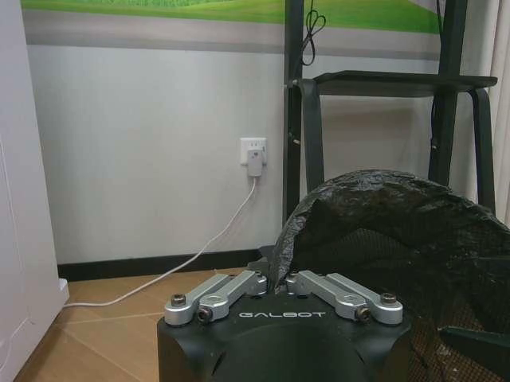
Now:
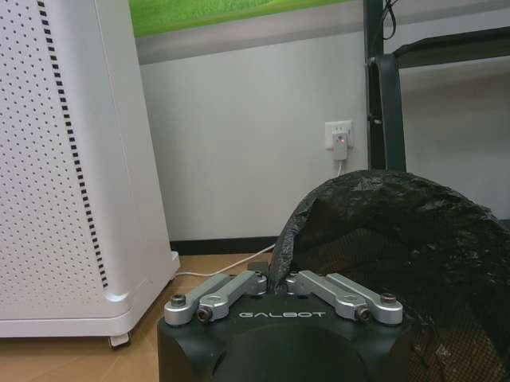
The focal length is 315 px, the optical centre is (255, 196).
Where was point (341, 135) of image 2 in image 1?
[257, 152]
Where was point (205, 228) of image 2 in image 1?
[99, 248]
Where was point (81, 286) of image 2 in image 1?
out of view
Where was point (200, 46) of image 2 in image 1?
[105, 37]
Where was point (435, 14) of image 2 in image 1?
[340, 51]
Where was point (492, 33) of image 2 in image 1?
[393, 76]
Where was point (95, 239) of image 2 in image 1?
out of view
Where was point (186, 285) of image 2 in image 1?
[77, 320]
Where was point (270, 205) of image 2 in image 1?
[179, 221]
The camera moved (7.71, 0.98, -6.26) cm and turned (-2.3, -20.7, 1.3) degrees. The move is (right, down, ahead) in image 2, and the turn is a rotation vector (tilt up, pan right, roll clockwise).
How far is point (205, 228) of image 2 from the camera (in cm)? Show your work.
Match in image 1: (99, 248)
Lens distortion: small
With the camera's turn undone = (99, 248) rotated by (2.3, 20.7, -1.3) degrees = (225, 232)
Disparity in x = 225 − 205 = 20 px
Pixels from centre = 225 − 255 = -30 px
Depth = (focal length × move right − pixels from centre × move ahead) ÷ disparity = (315 × 7.71 − (-30) × (-6.26)) ÷ 20 = (2428.65 − 187.8) ÷ 20 = 2240.85 ÷ 20 = 112.0 cm
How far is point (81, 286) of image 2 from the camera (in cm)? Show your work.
Match in image 1: out of view, so can't triangulate
Depth ≈ 62.7 cm
